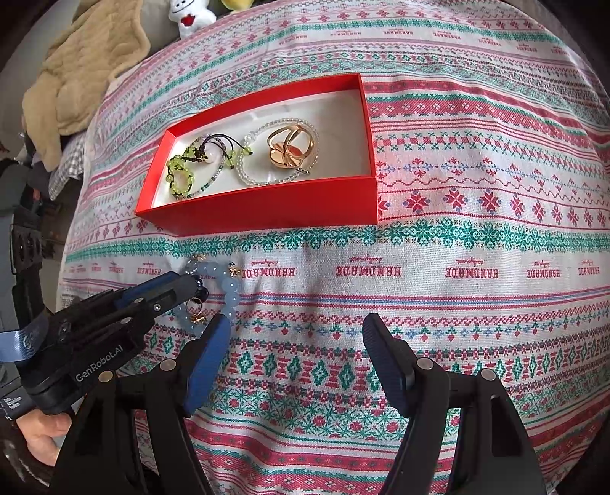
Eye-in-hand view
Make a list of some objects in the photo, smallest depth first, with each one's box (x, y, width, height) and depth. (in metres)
red box: [135, 73, 243, 163], 0.122 m
clear bead bracelet: [235, 118, 84, 68], 0.159 m

